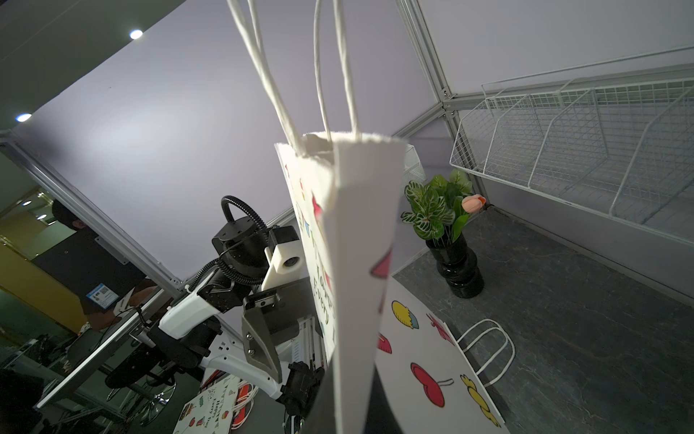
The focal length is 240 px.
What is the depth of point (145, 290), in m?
0.842
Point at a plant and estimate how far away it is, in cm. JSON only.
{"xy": [439, 216], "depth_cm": 54.6}
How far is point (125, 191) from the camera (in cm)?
68.2
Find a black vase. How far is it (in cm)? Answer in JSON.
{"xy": [456, 258], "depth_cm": 60.3}
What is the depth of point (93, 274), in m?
0.760
